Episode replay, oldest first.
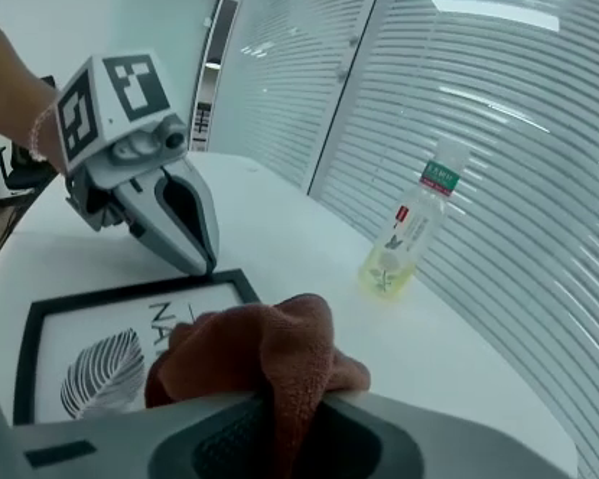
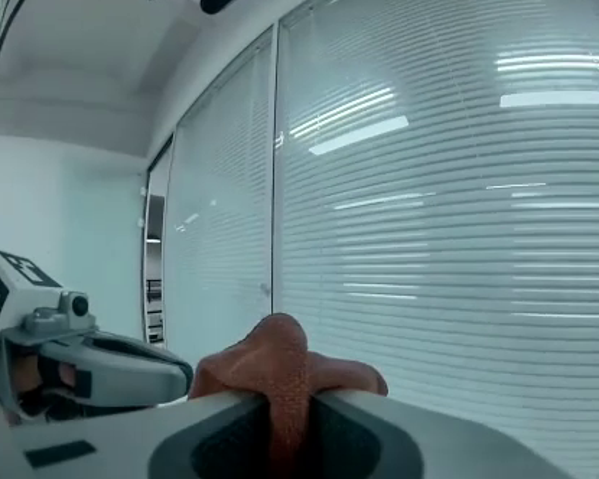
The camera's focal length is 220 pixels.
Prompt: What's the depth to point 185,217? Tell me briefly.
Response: In camera coordinates, point 185,217 has a depth of 118.0 cm.

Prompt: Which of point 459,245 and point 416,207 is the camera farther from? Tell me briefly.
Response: For point 459,245 versus point 416,207, the deeper object is point 416,207.

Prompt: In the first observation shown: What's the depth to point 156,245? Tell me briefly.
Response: Point 156,245 has a depth from the camera of 16.4 cm.

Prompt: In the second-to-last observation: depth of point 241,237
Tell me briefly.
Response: From the lens, point 241,237 is about 30.4 cm away.

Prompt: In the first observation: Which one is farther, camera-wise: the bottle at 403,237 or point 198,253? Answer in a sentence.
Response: Checking the bottle at 403,237 against point 198,253, the farther from the camera turns out to be the bottle at 403,237.

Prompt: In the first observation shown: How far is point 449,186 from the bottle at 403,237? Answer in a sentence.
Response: Between point 449,186 and the bottle at 403,237, the distance is 7.8 cm.

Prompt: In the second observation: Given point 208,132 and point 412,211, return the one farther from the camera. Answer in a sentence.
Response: Between point 208,132 and point 412,211, the one lying at greater depth is point 208,132.

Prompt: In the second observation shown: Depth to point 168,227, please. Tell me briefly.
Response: Point 168,227 sits 135.5 cm from the camera.

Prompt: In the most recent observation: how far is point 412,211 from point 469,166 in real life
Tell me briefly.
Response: The distance of point 469,166 from point 412,211 is about 15.4 cm.

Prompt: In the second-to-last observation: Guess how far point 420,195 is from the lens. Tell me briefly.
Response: Point 420,195 appears at a camera distance of 23.5 cm.

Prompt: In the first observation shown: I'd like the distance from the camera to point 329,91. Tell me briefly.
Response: The image puts point 329,91 at a depth of 53.7 cm.

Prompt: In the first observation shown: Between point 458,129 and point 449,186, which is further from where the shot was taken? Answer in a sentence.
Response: Given point 449,186 and point 458,129, the farther one from the lens is point 458,129.

